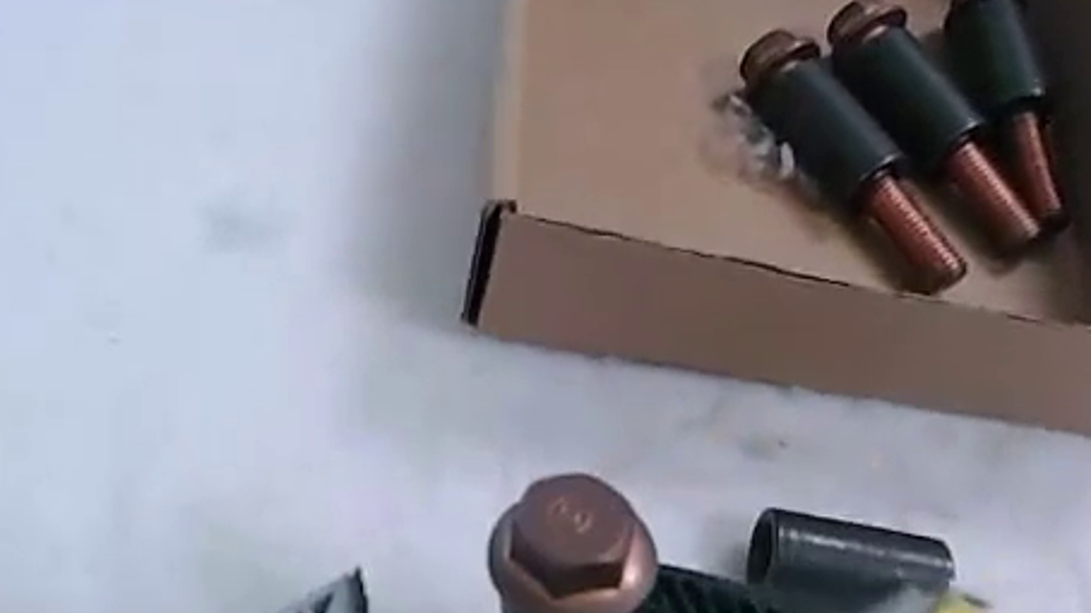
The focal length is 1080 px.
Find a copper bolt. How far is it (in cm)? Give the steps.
Pixel: (570, 551)
Opposite edges: (518, 611), (627, 503)
Apparent span = sqrt((627 - 518)**2 + (611 - 503)**2) = 153 px
True span ~ 1.7 cm
Distance = focal length * true span / apparent span = 1080 * 1.7 / 153 = 12.0 cm
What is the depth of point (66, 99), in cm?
26.2
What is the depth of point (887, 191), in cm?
26.1
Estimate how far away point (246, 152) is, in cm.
25.7
